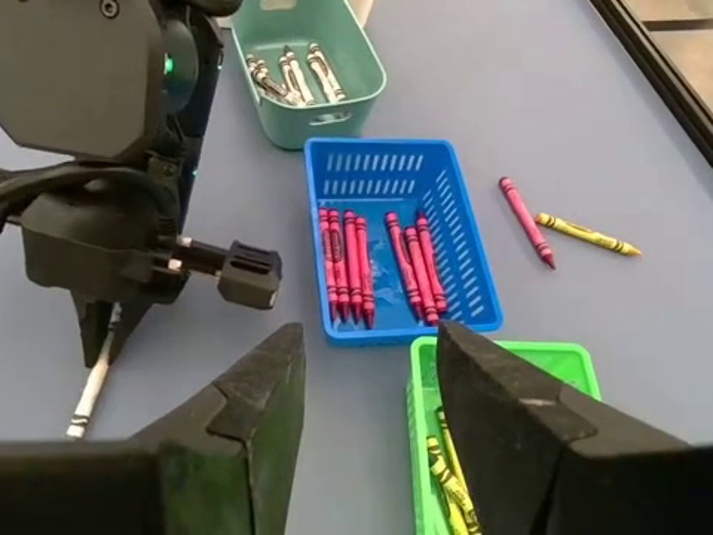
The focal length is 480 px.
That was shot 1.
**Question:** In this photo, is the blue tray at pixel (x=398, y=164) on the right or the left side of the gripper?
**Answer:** right

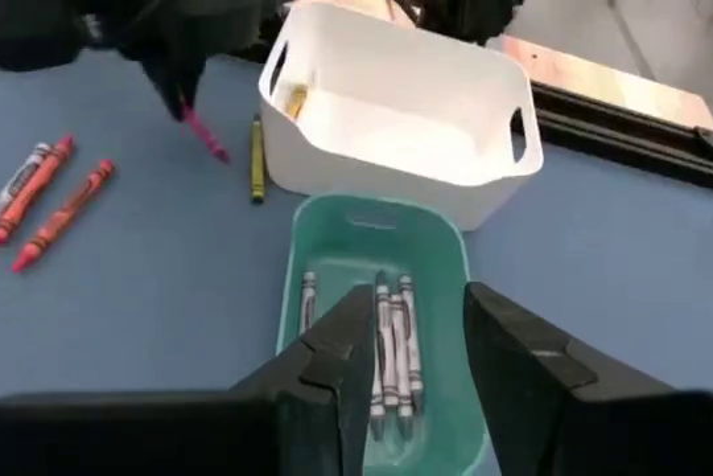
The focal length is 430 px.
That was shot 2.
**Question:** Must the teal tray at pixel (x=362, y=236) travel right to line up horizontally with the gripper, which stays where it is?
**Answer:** yes

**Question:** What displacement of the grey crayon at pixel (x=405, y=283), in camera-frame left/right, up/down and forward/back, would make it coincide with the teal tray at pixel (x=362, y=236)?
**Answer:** 30 mm to the left; 33 mm up; 8 mm back

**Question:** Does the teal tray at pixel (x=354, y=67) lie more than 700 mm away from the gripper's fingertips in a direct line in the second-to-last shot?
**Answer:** no

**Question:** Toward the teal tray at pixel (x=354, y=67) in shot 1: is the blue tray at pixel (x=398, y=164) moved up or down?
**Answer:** up

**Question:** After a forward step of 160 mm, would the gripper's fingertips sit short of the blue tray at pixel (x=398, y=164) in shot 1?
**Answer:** yes

